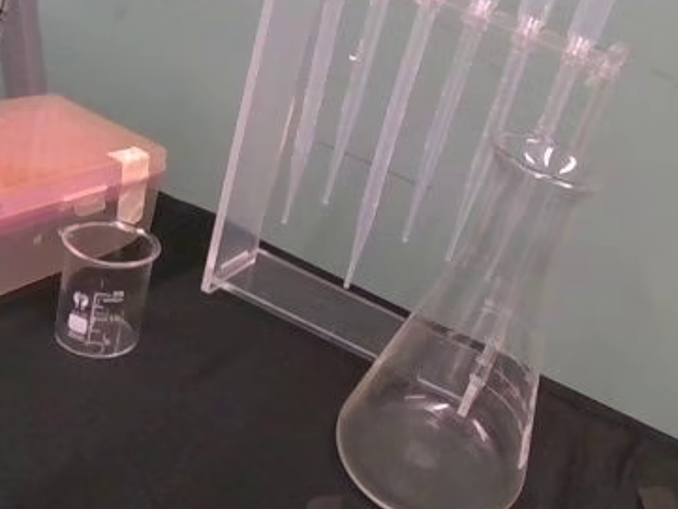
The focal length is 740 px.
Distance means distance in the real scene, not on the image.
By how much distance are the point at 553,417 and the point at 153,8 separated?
59.2cm

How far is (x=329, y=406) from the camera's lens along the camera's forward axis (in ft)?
1.138

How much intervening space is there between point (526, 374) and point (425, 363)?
0.041m

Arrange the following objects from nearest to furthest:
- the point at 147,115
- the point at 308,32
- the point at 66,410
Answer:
1. the point at 66,410
2. the point at 308,32
3. the point at 147,115

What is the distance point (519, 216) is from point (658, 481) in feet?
0.619

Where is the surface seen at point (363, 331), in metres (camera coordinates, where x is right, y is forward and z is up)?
(0.014, 0.395, -0.041)

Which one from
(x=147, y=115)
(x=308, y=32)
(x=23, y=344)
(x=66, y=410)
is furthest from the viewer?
(x=147, y=115)

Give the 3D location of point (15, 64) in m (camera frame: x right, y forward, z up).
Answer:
(-0.178, 0.441, 0.106)

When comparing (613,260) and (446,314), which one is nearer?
(446,314)

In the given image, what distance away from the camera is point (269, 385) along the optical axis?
35.0cm

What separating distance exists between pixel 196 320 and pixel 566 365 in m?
0.407

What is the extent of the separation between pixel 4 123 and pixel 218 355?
0.529 ft

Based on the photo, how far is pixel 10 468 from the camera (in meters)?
0.280

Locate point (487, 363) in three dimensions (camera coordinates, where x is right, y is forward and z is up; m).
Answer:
(0.058, 0.285, -0.043)

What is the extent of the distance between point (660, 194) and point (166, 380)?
1.415 feet

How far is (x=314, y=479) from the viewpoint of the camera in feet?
1.004

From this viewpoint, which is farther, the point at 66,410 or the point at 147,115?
the point at 147,115

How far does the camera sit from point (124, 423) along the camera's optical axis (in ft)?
1.023

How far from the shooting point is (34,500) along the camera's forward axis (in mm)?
271

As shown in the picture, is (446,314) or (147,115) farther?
(147,115)

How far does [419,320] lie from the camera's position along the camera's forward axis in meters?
0.296

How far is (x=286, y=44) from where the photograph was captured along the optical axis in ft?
1.178

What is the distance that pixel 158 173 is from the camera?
41.9 centimetres
